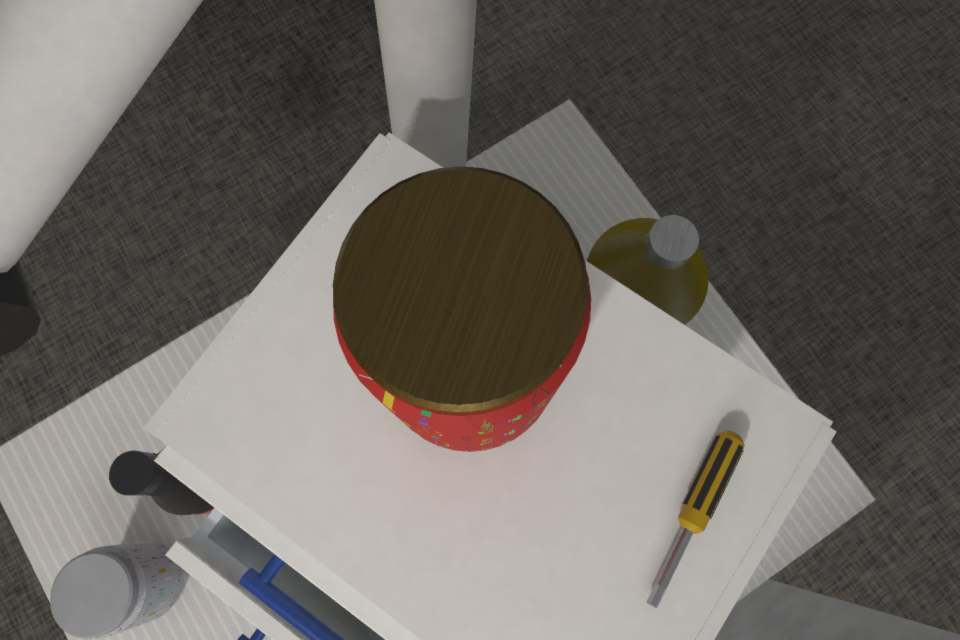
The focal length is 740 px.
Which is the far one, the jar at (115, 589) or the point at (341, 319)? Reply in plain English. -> That's the jar at (115, 589).
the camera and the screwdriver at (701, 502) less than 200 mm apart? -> no
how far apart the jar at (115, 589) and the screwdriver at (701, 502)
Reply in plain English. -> About 494 mm.
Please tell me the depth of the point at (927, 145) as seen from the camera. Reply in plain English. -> 1507 mm from the camera.
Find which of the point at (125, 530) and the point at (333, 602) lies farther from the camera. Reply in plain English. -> The point at (125, 530) is the farther one.
